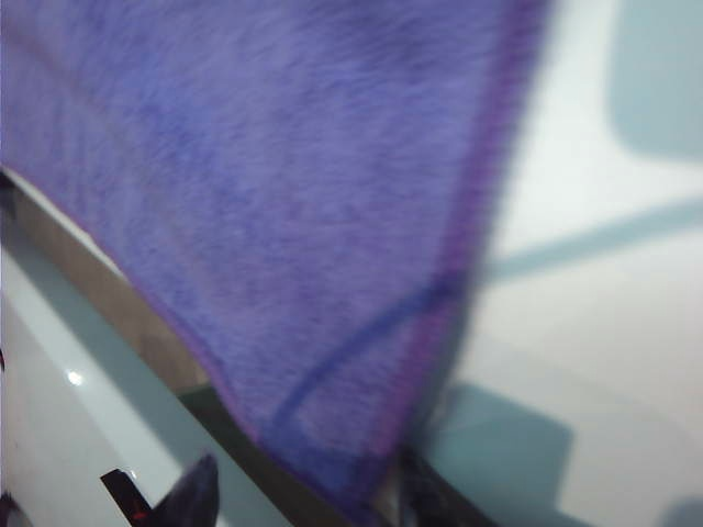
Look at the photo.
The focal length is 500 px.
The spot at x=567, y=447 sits 7.7cm from the camera.
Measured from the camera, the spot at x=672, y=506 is 6.8cm away.
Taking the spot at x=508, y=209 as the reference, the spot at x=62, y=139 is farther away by 11.0cm.
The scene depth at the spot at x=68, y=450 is 28.1cm.
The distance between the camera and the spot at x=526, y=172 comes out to 7.4cm.
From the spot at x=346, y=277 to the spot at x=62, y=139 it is 14.5cm.
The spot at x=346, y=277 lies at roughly 10.1cm from the camera.
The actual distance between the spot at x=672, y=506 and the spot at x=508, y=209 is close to 4.7cm.
